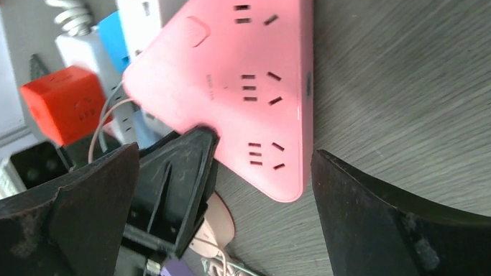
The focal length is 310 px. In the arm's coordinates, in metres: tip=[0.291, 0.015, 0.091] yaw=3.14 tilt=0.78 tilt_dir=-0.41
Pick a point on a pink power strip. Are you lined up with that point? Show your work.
Pink power strip: at (221, 73)
Spot straight below the gripper: (266, 122)
Gap right in the image ≈ -0.030 m
Gap up in the image ≈ 0.021 m
Image right, in the arm's axes = (cos(yaw), sin(yaw)) = (cos(3.14), sin(3.14)) = (-1.000, 0.002)
Image up, in the arm's axes = (-sin(yaw), cos(yaw)) = (-0.002, -1.000)
Move = gap right * image right + gap up * image up = -0.030 * (-1.000, 0.002) + 0.021 * (-0.002, -1.000) = (0.030, -0.021) m
New position = tip + move = (0.291, 0.015) + (0.030, -0.021) = (0.321, -0.006) m
Distance to move = sqrt(0.030^2 + (-0.021)^2) = 0.037 m
Lined up (within 0.02 m)? 0.037 >= 0.02, so no
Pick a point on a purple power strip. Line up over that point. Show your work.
Purple power strip: at (176, 274)
Spot straight below the gripper: (266, 122)
Gap right in the image ≈ -0.170 m
Gap up in the image ≈ -0.402 m
Image right, in the arm's axes = (cos(yaw), sin(yaw)) = (cos(3.14), sin(3.14)) = (-1.000, 0.002)
Image up, in the arm's axes = (-sin(yaw), cos(yaw)) = (-0.002, -1.000)
Move = gap right * image right + gap up * image up = -0.170 * (-1.000, 0.002) + (-0.402) * (-0.002, -1.000) = (0.171, 0.402) m
New position = tip + move = (0.291, 0.015) + (0.171, 0.402) = (0.462, 0.417) m
Distance to move = sqrt(0.171^2 + 0.402^2) = 0.437 m
Lined up already (within 0.02 m)? 0.437 >= 0.02, so no
